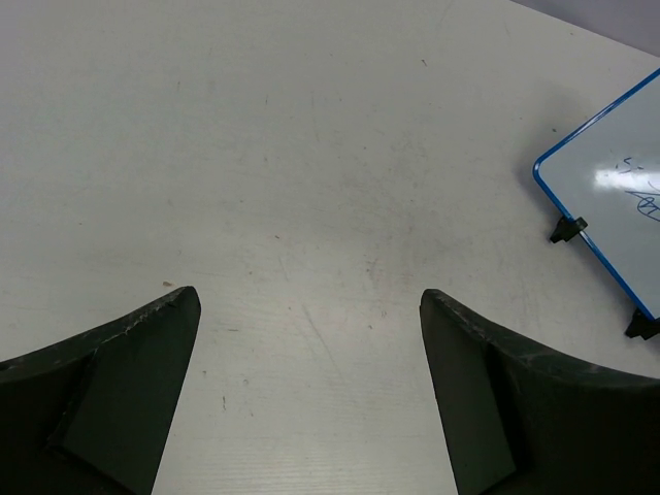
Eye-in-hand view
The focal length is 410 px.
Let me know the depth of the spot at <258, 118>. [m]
0.413
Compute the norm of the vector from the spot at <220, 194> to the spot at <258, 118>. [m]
0.095
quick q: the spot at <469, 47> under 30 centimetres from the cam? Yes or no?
No
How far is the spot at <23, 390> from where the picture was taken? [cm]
6.5
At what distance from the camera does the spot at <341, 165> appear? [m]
0.428
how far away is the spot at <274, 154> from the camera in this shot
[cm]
40.7
